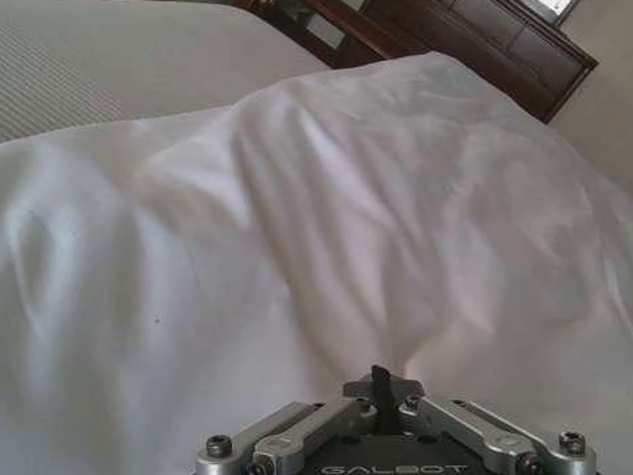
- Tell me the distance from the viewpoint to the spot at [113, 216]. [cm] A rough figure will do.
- 21 cm
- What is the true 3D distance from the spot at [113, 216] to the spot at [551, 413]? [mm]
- 257 mm
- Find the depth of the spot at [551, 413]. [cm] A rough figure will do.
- 30 cm
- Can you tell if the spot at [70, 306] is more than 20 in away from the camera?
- No
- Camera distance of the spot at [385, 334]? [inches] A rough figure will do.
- 11 in
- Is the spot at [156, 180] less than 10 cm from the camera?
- No
